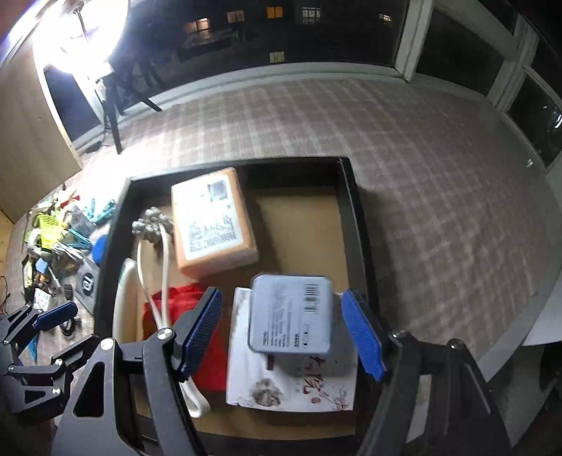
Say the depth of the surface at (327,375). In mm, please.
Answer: The surface at (327,375) lies at roughly 157 millimeters from the camera.
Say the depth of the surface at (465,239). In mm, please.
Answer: The surface at (465,239) lies at roughly 247 millimeters from the camera.
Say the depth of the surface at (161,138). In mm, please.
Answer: The surface at (161,138) lies at roughly 353 millimeters from the camera.
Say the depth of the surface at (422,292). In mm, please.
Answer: The surface at (422,292) lies at roughly 221 millimeters from the camera.
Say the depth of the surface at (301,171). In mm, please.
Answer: The surface at (301,171) lies at roughly 265 millimeters from the camera.
